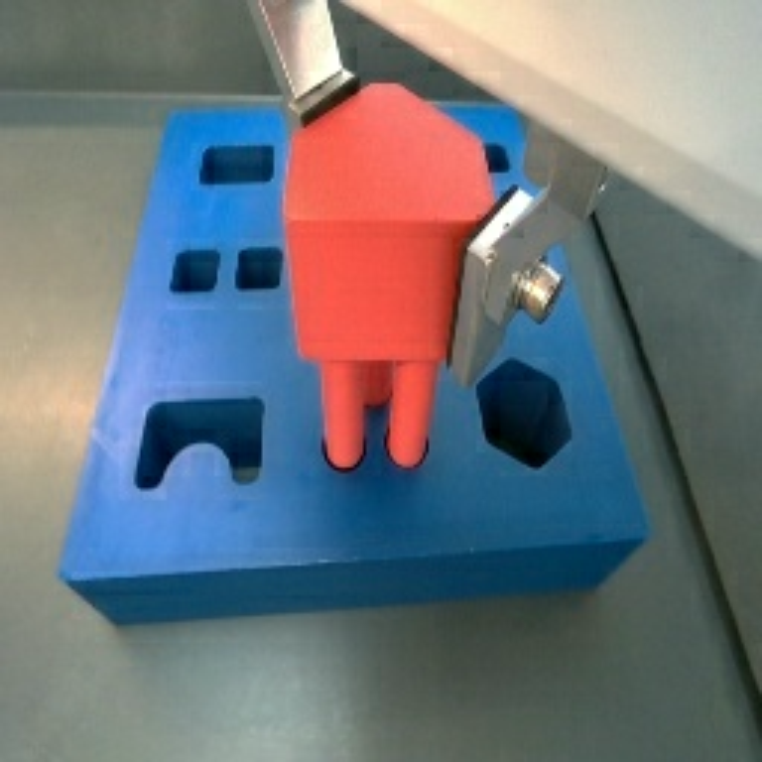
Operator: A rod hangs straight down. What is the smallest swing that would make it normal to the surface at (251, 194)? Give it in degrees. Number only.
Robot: 1
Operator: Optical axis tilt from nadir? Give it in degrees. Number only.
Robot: 36
